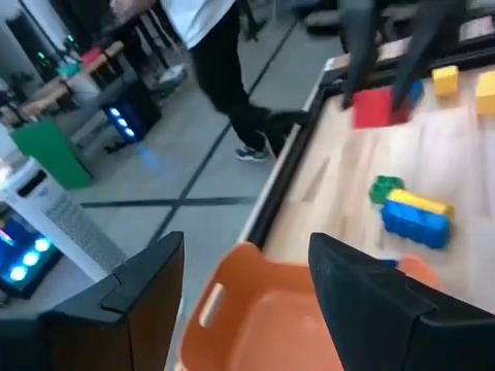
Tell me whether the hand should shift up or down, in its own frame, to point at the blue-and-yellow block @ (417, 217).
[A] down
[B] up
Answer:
A
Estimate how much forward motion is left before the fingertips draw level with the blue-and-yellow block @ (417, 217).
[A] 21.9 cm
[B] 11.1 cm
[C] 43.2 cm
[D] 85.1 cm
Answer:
A
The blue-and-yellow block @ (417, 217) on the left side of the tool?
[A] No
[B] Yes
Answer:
A
